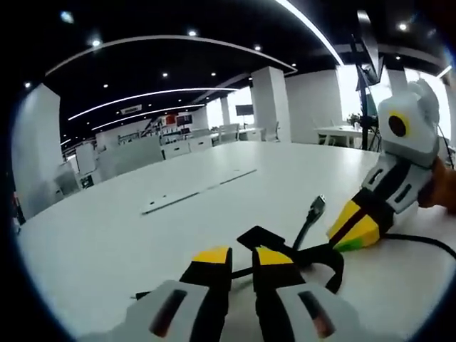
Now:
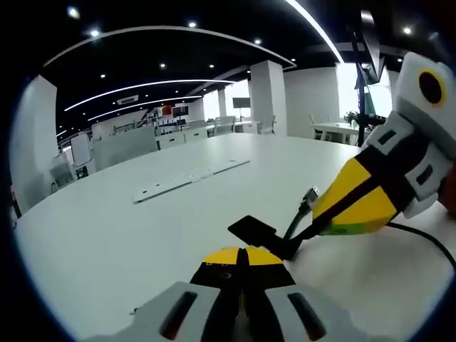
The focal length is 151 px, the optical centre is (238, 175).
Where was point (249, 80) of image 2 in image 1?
[251, 87]
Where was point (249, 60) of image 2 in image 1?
[250, 67]
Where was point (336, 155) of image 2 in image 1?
[341, 160]
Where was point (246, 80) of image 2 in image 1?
[248, 87]
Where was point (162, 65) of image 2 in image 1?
[165, 75]
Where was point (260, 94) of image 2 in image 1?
[263, 100]
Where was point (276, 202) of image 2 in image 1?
[284, 211]
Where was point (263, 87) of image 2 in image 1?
[266, 94]
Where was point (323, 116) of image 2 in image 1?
[326, 120]
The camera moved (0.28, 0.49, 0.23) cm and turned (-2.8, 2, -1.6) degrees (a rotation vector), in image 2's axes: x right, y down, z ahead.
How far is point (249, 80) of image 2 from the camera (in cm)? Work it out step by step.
Match in image 1: (251, 87)
Lens distortion: too large to triangulate
Estimated depth ≈ 516.8 cm
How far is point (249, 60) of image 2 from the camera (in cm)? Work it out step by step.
Match in image 1: (250, 67)
Lens distortion: too large to triangulate
Estimated depth ≈ 361.7 cm
